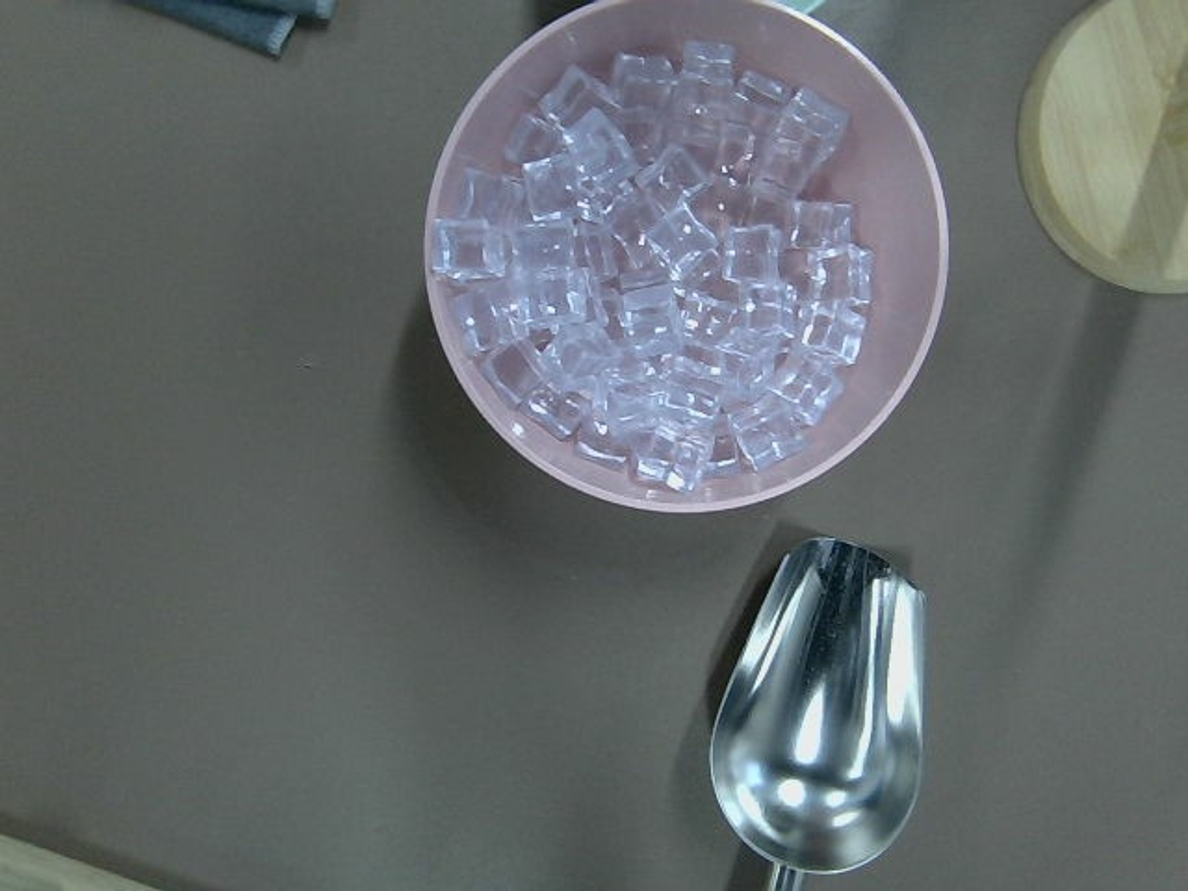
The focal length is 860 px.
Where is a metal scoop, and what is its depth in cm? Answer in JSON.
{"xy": [819, 728], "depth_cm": 40.0}
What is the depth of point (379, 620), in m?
0.423
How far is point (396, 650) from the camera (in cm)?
42.4
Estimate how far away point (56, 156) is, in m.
0.415
